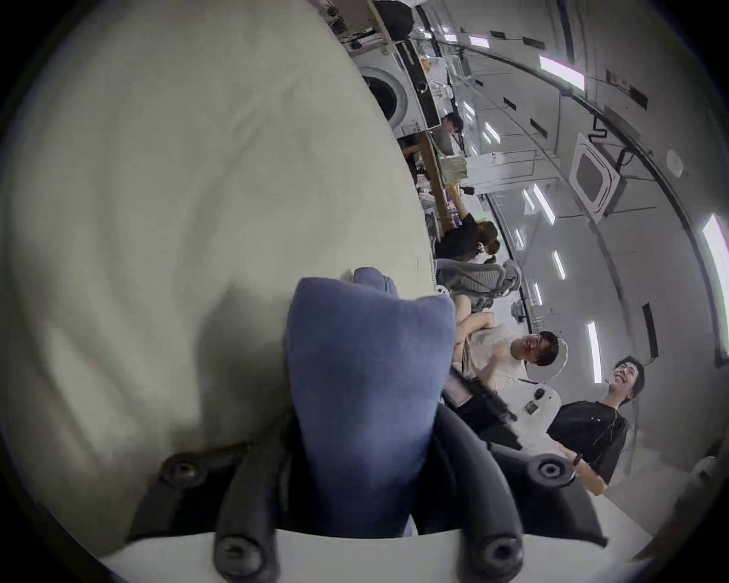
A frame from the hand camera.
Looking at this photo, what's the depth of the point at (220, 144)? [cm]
6.9 centimeters.
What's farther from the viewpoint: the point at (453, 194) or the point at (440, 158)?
The point at (453, 194).
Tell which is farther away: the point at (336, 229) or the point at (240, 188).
The point at (336, 229).
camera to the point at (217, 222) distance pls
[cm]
7.1 centimeters.
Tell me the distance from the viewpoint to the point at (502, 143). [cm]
506.8 centimeters.
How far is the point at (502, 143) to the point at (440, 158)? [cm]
682.1 centimeters.
